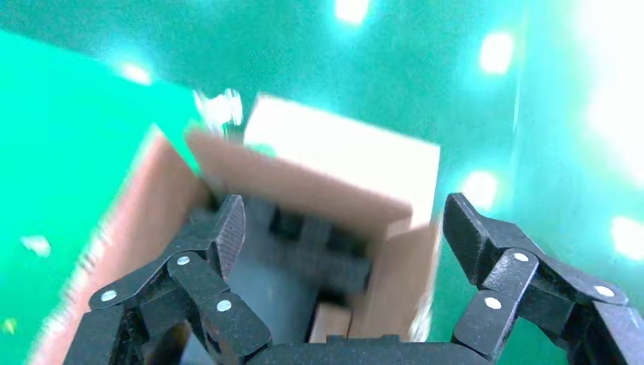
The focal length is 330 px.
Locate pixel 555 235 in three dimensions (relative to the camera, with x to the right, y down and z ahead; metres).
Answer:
(0.388, 0.082, 0.551)

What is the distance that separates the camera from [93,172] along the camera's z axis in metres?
0.473

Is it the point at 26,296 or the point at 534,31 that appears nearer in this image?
the point at 26,296

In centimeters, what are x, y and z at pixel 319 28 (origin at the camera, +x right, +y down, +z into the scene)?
(-0.8, -27.1, 56.7)

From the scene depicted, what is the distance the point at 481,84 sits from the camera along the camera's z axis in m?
0.587

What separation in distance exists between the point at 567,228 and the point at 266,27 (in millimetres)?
612

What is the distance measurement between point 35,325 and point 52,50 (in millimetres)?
395

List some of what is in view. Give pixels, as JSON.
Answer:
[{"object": "box", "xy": [330, 324]}, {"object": "carton", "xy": [296, 183]}]

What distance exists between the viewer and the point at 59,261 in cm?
44.2

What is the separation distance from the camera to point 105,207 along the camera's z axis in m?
0.465

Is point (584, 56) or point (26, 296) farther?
point (584, 56)

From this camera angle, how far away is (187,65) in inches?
20.68

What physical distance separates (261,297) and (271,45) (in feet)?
1.315

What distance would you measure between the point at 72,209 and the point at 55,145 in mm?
99

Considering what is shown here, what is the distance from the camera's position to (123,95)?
1.646 ft

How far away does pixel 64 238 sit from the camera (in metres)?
0.449

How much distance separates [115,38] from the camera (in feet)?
1.700
